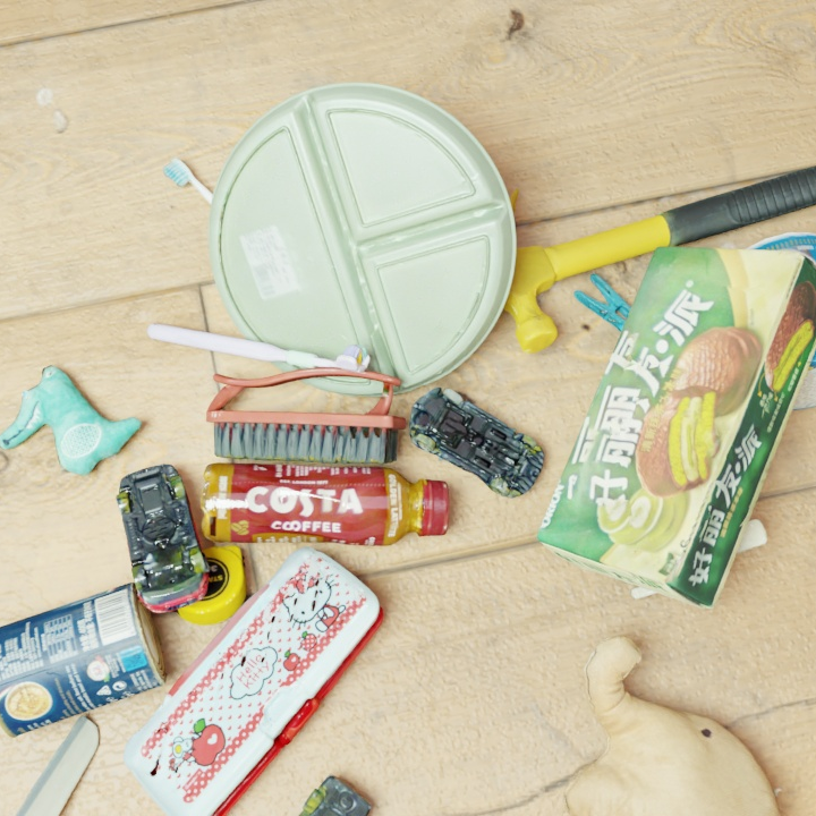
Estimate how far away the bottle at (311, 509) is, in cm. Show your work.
Edge pixels: (201, 501), (450, 507)
True size across the line of sight ≈ 17.9 cm
Size in the image = √((450 - 201)² + (507 - 501)²) = 249 px
Focal length ≈ 1040 px
Distance = focal length × true size / size in the image = 1040 × 17.9 / 249 = 74.8 cm
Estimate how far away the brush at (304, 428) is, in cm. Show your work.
Edge pixels: (206, 418), (404, 418)
True size across the line of sight ≈ 14.4 cm
Size in the image = 404 - 206 = 198 px
Distance = focal length × true size / size in the image = 1040 × 14.4 / 198 = 75.6 cm
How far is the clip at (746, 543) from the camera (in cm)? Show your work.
Edge pixels: (637, 599), (765, 525)
True size across the line of sight ≈ 10.7 cm
Size in the image = √((765 - 637)² + (599 - 525)²) = 148 px
Distance = focal length × true size / size in the image = 1040 × 10.7 / 148 = 75.2 cm
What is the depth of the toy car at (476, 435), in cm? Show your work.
Edge pixels: (413, 405), (537, 477)
True size across the line of sight ≈ 10.7 cm
Size in the image = √((537 - 413)² + (477 - 405)²) = 143 px
Distance = focal length × true size / size in the image = 1040 × 10.7 / 143 = 77.8 cm
